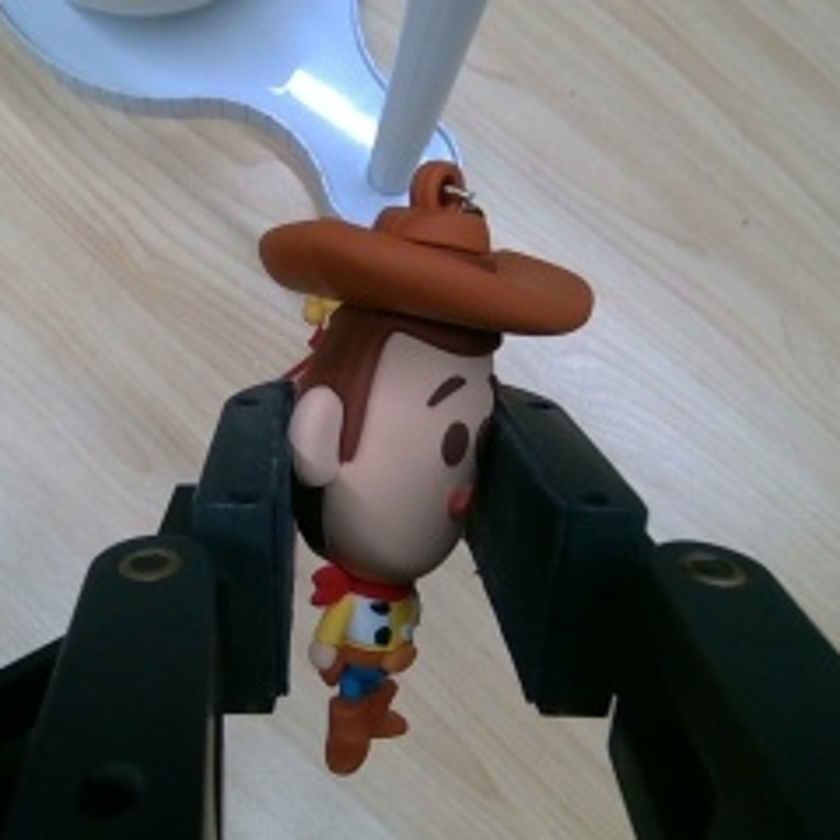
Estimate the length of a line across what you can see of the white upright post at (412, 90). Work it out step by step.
True span: about 1.7 cm
Edge pixels: (391, 83), (444, 101)
Span in pixels = sqrt((444 - 391)^2 + (101 - 83)^2) = 56 px
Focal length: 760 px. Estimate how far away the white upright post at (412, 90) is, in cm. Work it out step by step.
Depth = focal length * true span / span in pixels = 760 * 1.7 / 56 = 23.1 cm
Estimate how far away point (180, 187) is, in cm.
31.5
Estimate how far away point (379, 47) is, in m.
0.32
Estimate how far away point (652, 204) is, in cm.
32.9
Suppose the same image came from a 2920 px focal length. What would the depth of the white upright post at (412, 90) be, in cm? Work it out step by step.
Depth = focal length * true span / span in pixels = 2920 * 1.7 / 56 = 88.6 cm
